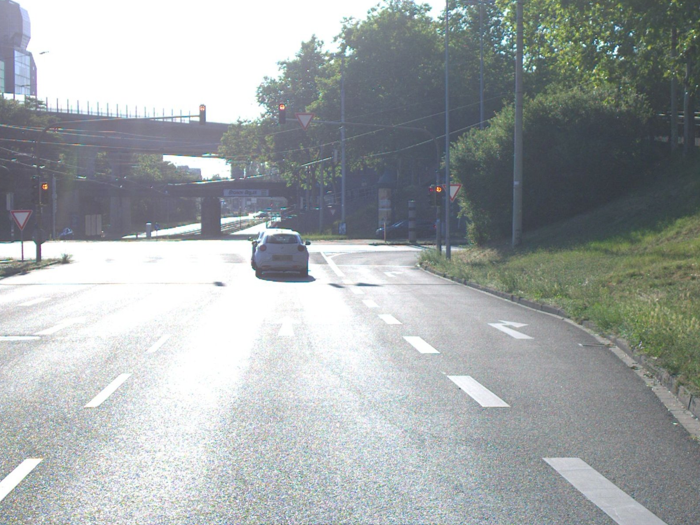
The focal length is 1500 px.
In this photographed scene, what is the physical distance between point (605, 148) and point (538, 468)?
5098 cm

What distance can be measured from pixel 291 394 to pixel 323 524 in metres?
6.16

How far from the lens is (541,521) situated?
7.96m

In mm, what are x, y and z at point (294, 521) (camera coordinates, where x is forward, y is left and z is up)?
(7891, 291, -1351)

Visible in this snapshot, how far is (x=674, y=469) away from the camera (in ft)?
32.0

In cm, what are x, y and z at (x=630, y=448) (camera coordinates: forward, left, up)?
(1060, -197, -130)

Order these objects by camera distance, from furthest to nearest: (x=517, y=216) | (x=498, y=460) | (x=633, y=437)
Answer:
(x=517, y=216), (x=633, y=437), (x=498, y=460)

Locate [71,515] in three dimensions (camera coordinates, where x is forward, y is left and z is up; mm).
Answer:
(7979, 1484, -1336)

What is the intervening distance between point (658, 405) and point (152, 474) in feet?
18.2

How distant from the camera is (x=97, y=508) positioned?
827 centimetres

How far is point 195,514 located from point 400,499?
1.18 meters

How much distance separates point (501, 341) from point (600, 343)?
4.42 feet

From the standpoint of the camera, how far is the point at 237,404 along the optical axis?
42.7ft

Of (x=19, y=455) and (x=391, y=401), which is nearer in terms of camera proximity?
(x=19, y=455)

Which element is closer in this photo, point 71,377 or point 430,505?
point 430,505

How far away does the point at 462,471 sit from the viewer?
9536mm

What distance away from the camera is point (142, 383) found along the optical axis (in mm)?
14747

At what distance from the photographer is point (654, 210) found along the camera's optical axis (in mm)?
53176

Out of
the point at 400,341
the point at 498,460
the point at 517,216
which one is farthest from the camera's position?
the point at 517,216

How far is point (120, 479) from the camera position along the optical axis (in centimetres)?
926

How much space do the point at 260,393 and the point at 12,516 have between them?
6.06 meters

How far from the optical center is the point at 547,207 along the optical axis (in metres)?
61.1

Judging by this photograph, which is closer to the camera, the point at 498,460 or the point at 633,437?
the point at 498,460
